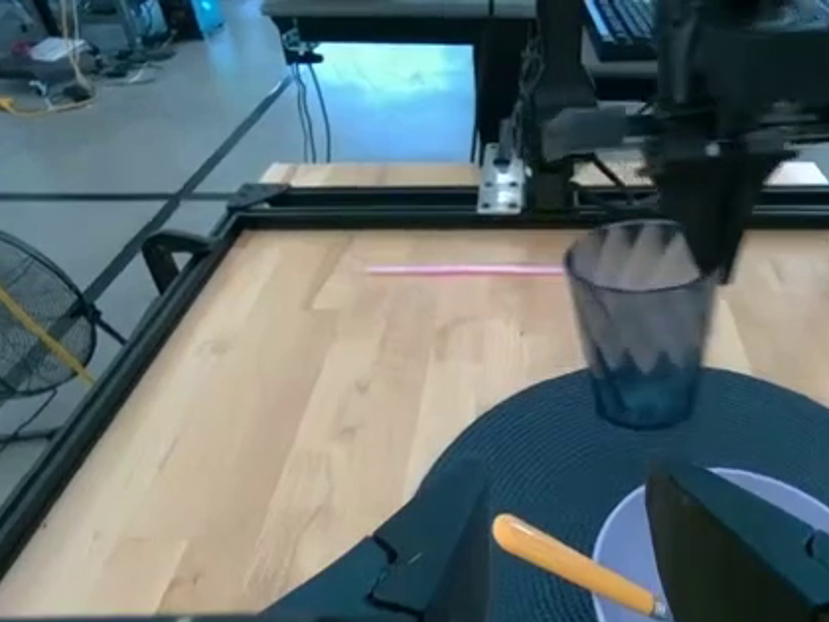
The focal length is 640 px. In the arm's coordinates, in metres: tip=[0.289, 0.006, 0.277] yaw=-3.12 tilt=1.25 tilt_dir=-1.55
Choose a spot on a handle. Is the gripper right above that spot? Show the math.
Handle: pixel (520, 536)
Spot straight below the gripper: below the picture
Offset right in the picture ≈ -0.006 m
Offset up in the picture ≈ 0.098 m
Picture right, in the arm's axes = (cos(yaw), sin(yaw)) = (cos(-3.12), sin(-3.12)) = (-1.000, -0.022)
Picture up, in the arm's axes = (-sin(yaw), cos(yaw)) = (0.022, -1.000)
Move = offset right · picture right + offset up · picture up = -0.006 · (-1.000, -0.022) + 0.098 · (0.022, -1.000) = (0.008, -0.098) m
New position = tip + move = (0.289, 0.006) + (0.008, -0.098) = (0.297, -0.092) m
Length of the move = √(0.008² + (-0.098)²) = 0.098 m
Lined up (within 0.02 m)? 0.098 ≥ 0.02, so no
